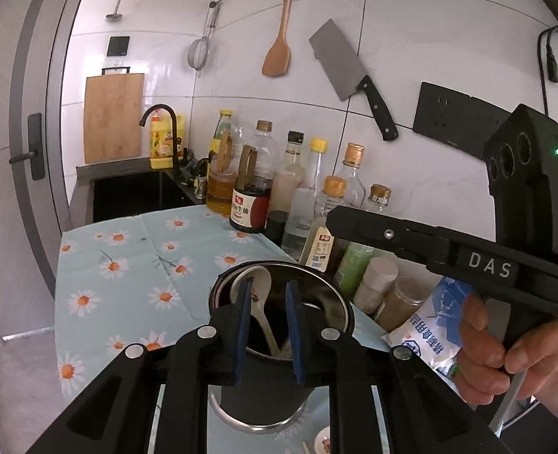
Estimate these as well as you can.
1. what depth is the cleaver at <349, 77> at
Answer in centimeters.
Approximately 36.4 cm.
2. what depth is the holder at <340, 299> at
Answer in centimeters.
Approximately 17.8 cm.
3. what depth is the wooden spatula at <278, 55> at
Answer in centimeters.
Approximately 47.9 cm.
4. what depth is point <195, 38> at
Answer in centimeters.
Approximately 74.6 cm.
